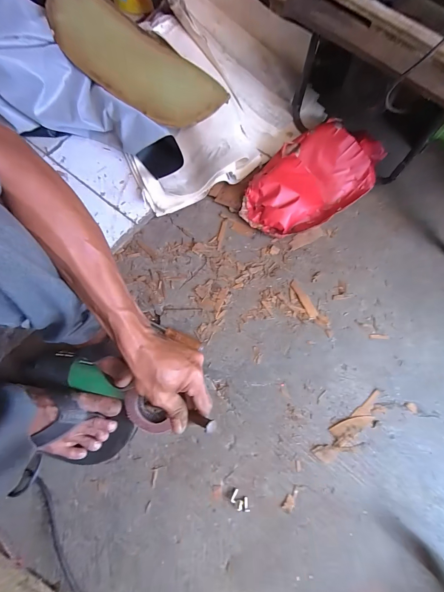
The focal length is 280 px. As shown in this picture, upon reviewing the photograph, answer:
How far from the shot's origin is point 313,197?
1.997ft

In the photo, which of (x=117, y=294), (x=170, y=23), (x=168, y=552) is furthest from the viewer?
(x=170, y=23)

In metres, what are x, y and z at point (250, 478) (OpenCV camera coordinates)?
(0.051, 0.308, 0.482)

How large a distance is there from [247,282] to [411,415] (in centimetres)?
39.8

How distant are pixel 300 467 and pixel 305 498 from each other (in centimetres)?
4.5

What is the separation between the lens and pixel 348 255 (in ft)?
1.910

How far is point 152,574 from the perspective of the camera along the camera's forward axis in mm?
459

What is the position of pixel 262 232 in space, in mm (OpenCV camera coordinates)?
(91, -144, 601)

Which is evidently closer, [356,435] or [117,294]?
[117,294]

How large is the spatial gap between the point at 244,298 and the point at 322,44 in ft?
1.851

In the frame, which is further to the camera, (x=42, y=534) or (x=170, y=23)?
(x=170, y=23)

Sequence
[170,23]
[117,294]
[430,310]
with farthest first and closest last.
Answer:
[170,23]
[430,310]
[117,294]

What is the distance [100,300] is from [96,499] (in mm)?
379

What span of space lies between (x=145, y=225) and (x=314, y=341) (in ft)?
1.452

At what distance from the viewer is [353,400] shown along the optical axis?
50.5cm

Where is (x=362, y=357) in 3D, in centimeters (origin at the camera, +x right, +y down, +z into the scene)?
(27.7, 11.9, 52.3)

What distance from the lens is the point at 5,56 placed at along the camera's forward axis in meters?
0.545

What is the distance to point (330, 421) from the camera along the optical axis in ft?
1.631

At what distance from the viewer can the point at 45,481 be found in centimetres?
49.7

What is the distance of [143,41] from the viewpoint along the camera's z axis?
0.566 m

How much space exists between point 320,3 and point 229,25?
0.988 feet

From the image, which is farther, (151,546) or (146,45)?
(146,45)

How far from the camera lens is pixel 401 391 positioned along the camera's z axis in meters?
0.504
